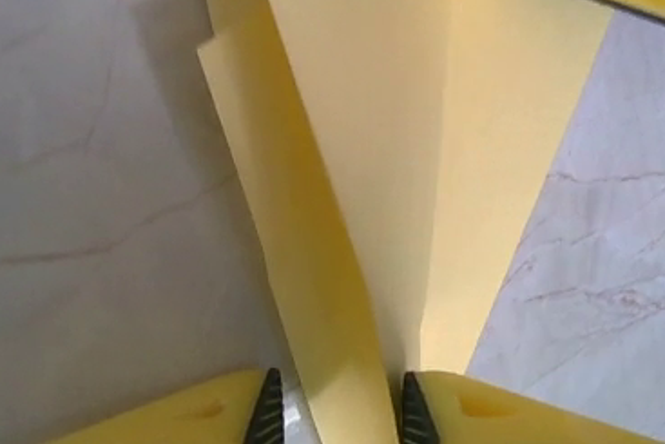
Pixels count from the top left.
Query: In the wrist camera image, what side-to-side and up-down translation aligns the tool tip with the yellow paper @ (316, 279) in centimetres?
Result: left 0.3, up 1.5
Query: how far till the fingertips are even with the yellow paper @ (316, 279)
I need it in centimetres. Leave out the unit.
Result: 0.8
